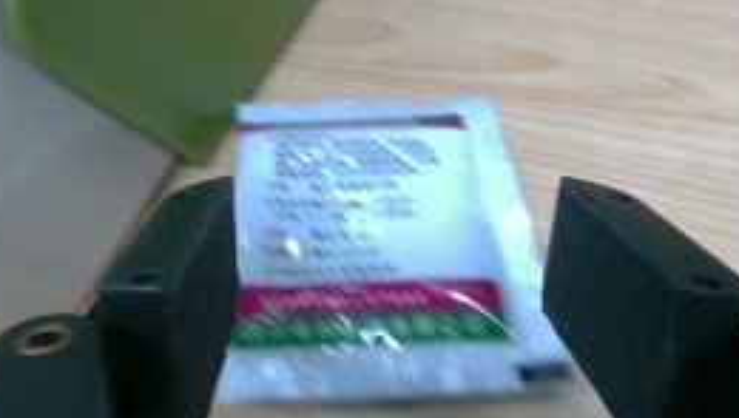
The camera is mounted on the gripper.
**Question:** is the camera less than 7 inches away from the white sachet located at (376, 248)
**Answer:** yep

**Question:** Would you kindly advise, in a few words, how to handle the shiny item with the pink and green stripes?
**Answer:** Hold it gently by its edges.

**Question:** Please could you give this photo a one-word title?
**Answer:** Sachet

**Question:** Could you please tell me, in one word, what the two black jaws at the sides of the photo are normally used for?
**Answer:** Gripping

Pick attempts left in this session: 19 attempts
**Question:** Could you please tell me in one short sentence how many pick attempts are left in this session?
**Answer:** There are 19 attempts left in this session.

